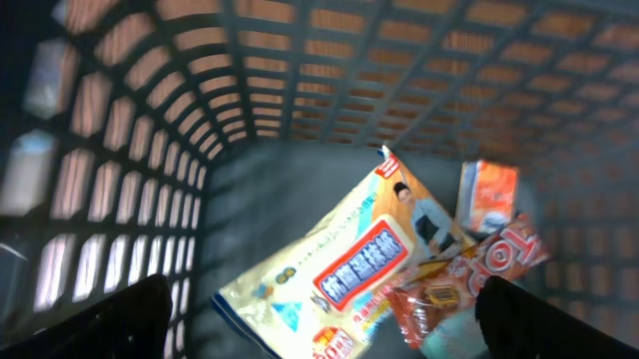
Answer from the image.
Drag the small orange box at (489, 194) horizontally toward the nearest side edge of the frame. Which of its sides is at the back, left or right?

Left.

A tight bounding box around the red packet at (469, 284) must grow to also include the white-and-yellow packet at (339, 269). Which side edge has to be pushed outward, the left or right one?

Left.

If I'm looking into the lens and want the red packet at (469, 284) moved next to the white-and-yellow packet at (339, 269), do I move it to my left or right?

Right.

